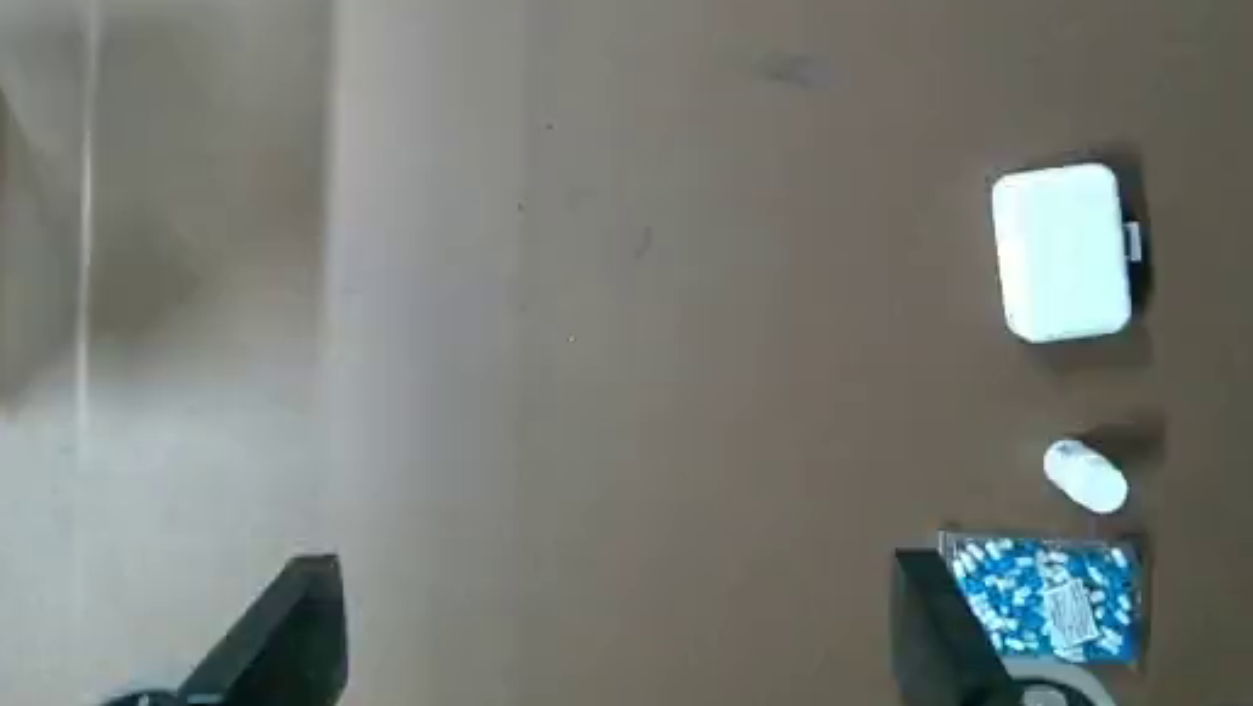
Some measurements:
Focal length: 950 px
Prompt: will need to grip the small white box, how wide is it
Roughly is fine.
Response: 8 cm

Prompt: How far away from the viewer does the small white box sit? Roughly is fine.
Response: 59 cm

